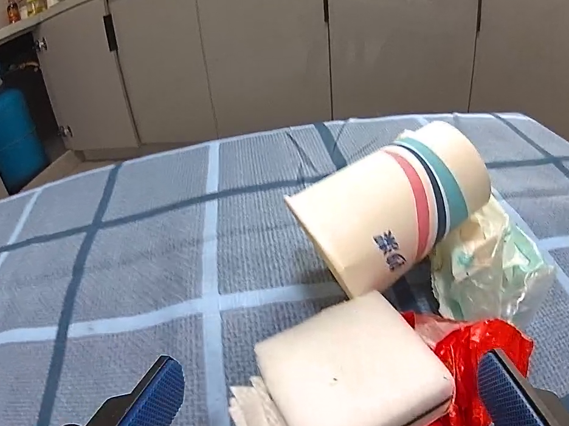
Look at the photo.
Which side edge, left or right, could the paper cup reach only after the longer sideways trip?
left
Which side of the blue gas cylinder at (28, 164) would I tap, right or left as seen in the image, to move it farther from the paper cup?
right
If an editor dragged the two together until they overlapped, respecting occlusion by depth, which of the blue gas cylinder at (28, 164) or the paper cup would get covered?
the blue gas cylinder
